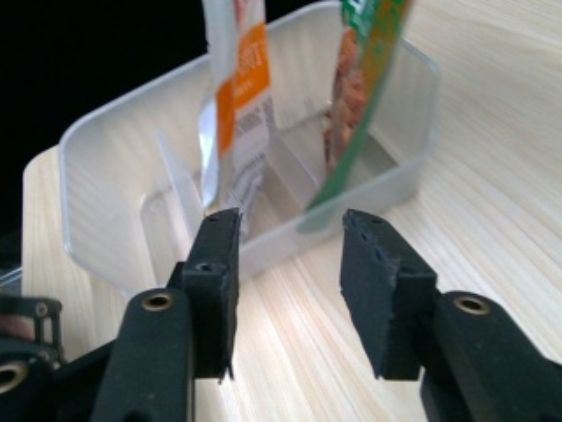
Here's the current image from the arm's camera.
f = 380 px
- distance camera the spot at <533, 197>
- 26.4 cm.
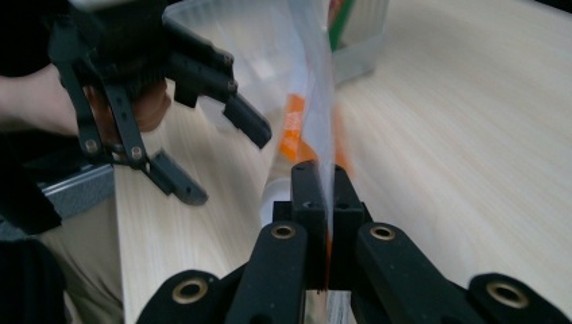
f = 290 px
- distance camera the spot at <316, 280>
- 7.9 cm.
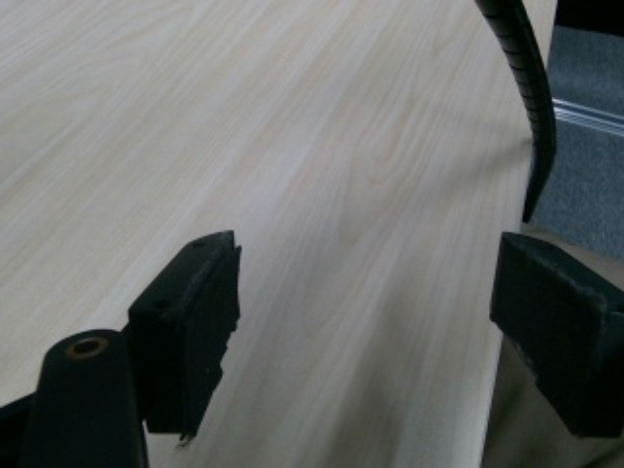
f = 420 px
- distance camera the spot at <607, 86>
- 121.6 cm.
